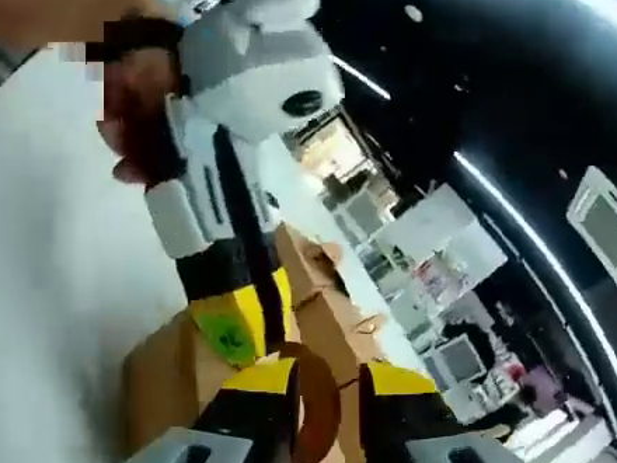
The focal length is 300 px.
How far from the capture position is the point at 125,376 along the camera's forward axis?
0.475 ft

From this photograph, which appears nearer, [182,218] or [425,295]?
[182,218]

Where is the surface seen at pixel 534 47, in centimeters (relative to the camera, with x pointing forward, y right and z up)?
(137.6, 165.3, 137.0)

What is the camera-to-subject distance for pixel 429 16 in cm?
221.1

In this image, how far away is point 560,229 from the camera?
7.856 feet

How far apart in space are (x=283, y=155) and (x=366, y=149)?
4496mm

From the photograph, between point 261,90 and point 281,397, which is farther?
point 261,90

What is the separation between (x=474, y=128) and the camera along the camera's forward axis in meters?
2.967

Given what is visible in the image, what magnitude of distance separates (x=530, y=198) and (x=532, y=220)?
0.387m

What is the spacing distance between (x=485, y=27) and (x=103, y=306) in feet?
9.293

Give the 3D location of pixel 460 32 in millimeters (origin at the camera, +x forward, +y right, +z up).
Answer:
(2028, 1389, 1857)

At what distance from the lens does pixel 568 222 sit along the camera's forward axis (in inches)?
85.51

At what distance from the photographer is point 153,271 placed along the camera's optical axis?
0.760ft

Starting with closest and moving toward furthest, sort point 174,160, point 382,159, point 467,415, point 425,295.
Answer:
1. point 174,160
2. point 467,415
3. point 425,295
4. point 382,159

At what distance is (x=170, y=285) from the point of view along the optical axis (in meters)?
0.240

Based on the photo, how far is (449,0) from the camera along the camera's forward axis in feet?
5.919

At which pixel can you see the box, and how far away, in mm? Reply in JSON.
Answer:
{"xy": [161, 382], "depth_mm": 130}

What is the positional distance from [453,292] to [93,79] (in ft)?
13.049
